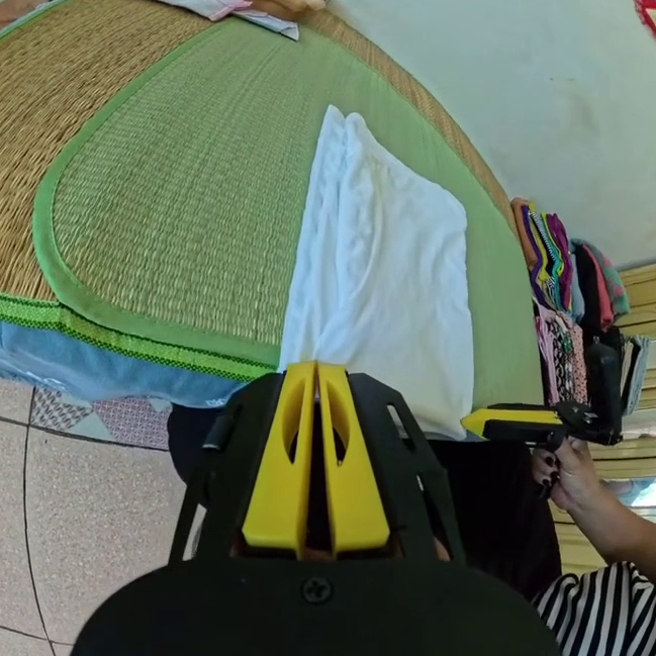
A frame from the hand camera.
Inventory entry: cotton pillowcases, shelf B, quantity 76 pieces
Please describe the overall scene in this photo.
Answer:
A white cloth lies on a green and tan woven mat over a bed-like surface, with black and yellow gripper jaws at its edge. Piles of colorful folded fabric sit to the right, near a hand holding a second gripper. A pale wall is behind, and speckled floor tiles show at the lower left.
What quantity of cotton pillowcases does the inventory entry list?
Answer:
76 pieces
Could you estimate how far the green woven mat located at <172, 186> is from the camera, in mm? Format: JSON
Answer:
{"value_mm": 228}
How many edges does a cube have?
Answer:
A cube has twelve edges.
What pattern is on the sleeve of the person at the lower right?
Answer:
Black and white stripes
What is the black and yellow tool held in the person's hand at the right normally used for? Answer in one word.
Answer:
Gripping
